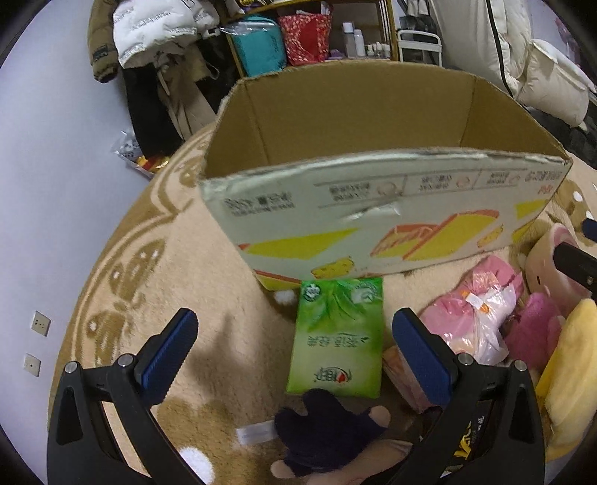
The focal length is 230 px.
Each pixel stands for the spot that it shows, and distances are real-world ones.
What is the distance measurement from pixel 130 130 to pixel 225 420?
1.176 meters

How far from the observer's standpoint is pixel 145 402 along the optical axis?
49 millimetres

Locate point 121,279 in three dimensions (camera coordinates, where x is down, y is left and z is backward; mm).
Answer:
(44, 213, -222)

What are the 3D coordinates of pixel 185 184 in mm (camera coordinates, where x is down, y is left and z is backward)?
(-87, 162, -305)

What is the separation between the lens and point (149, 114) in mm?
692

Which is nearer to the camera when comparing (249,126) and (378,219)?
(378,219)

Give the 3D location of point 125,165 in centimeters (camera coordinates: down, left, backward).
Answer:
(-37.6, 81.7, -84.2)

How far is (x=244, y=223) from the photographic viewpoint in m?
0.095

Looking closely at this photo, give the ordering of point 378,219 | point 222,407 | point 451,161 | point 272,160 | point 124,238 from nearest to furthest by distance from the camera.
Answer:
point 451,161, point 378,219, point 222,407, point 272,160, point 124,238

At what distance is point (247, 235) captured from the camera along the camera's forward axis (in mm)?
102

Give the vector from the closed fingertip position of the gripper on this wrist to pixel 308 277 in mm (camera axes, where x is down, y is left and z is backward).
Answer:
(-13, -9, -16)

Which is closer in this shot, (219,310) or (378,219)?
(378,219)

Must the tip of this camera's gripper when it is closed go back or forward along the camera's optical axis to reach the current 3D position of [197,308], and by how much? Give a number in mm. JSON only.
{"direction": "forward", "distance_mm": 42}

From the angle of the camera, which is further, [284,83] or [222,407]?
[284,83]

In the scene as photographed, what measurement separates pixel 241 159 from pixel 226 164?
0.108ft

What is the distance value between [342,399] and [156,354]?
0.361 feet

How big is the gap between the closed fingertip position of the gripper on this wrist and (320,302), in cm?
1.5

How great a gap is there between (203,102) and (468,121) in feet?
3.275

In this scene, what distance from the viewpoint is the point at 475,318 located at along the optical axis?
0.109m

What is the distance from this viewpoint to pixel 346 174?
0.074m

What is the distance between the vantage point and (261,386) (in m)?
0.132

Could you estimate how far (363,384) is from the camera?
9.9 centimetres

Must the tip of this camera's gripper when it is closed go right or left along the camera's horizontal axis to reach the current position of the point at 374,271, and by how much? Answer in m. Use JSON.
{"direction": "right", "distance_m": 0.054}

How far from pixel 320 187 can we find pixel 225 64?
45.99 inches

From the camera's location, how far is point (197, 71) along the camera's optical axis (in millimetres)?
727

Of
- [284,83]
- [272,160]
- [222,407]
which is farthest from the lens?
[272,160]

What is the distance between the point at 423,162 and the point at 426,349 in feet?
0.224
